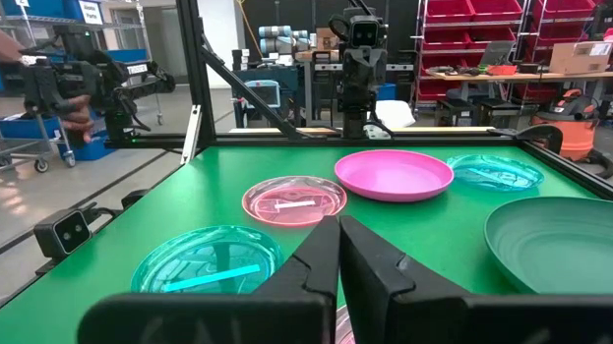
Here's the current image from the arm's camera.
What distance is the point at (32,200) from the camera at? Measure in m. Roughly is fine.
2.15

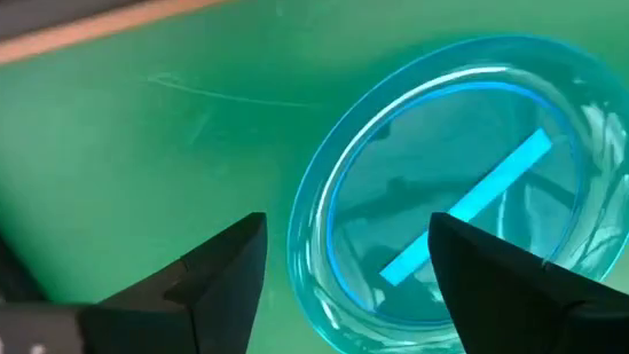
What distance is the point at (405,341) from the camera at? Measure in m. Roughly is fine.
0.19

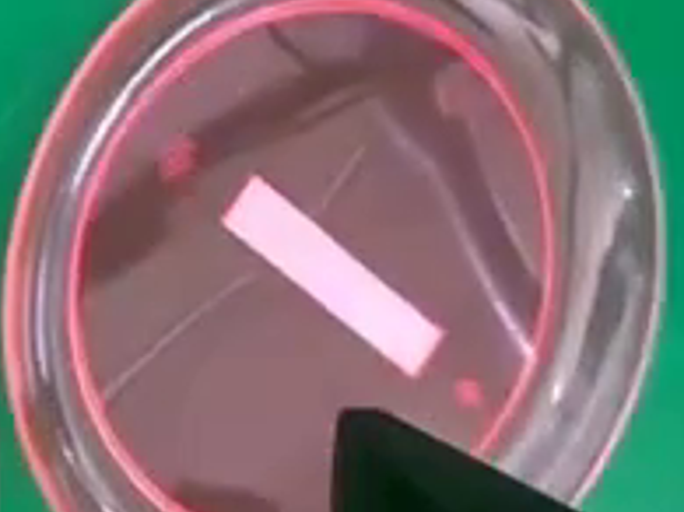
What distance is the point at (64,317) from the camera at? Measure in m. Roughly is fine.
0.22

